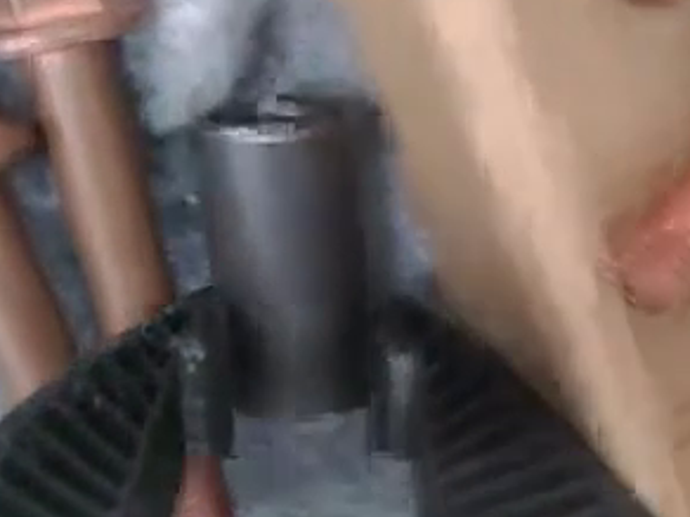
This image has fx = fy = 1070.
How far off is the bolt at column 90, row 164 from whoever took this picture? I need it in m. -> 0.113 metres.
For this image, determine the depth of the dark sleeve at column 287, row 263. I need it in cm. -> 11.8 centimetres.
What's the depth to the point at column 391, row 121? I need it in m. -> 0.128 metres.
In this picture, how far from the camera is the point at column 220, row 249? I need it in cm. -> 11.9 centimetres.
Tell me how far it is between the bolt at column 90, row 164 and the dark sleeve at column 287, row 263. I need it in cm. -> 2.4 centimetres.
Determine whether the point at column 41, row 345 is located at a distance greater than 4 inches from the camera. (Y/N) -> Y.
